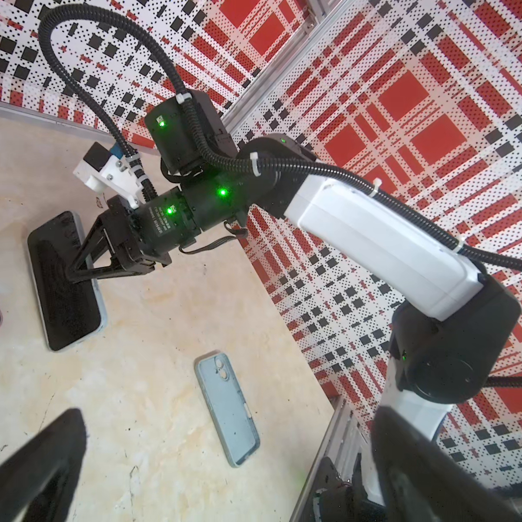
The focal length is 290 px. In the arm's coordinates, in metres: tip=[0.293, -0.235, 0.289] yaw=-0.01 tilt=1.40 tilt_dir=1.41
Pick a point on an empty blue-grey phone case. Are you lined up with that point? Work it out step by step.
Empty blue-grey phone case: at (227, 409)
Going straight down, the gripper lands: below the picture
Offset right in the picture: about 0.240 m
Offset up in the picture: about 0.172 m
Picture right, in the arm's axes = (cos(yaw), sin(yaw)) = (cos(-0.01), sin(-0.01)) = (1.000, -0.010)
Picture up, in the arm's axes = (-sin(yaw), cos(yaw)) = (0.010, 1.000)
Move = offset right * picture right + offset up * picture up = 0.240 * (1.000, -0.010) + 0.172 * (0.010, 1.000) = (0.242, 0.170) m
Target = tip + move = (0.293, -0.235) + (0.242, 0.170) = (0.535, -0.065) m
Length of the move = sqrt(0.242^2 + 0.170^2) = 0.296 m
Lined up (within 0.02 m)? 0.296 >= 0.02, so no
